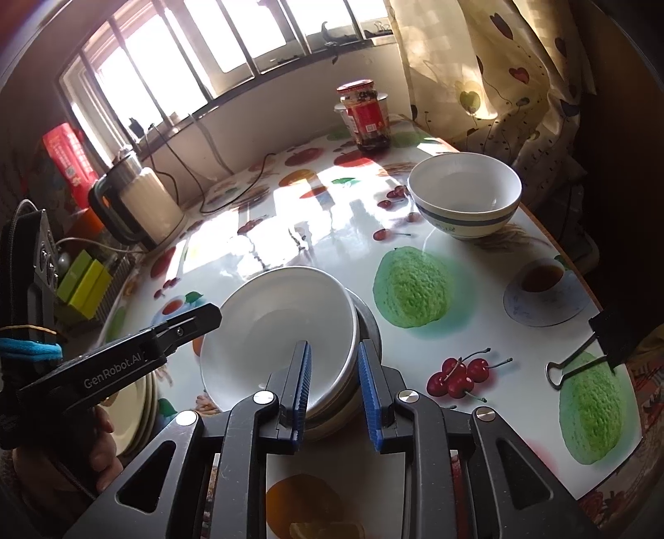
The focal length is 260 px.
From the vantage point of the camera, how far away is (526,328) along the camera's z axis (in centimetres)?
15.5

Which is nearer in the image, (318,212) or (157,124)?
(318,212)

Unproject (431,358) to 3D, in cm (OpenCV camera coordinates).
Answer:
(7.5, 5.7, 17.5)

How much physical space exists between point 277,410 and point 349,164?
42.5 cm

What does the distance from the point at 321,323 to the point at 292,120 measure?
0.606 meters

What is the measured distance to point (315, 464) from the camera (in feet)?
0.497

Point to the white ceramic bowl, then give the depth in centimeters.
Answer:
(282,328), 17.0 centimeters

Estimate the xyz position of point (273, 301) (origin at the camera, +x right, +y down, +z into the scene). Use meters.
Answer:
(-0.041, 0.014, 0.179)

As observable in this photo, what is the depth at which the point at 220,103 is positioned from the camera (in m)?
0.495

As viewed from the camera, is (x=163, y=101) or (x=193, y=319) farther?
(x=163, y=101)

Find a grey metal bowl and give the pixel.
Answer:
(367, 328)

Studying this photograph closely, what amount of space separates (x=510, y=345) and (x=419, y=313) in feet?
0.269

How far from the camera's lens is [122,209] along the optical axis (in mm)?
392

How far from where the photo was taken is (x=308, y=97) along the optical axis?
0.518m

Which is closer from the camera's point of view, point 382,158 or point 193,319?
point 193,319

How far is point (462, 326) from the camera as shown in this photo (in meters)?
0.180

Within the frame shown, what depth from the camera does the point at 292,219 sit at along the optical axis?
0.359 metres

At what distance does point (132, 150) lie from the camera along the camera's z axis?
514 mm

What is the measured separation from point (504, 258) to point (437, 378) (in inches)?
5.16
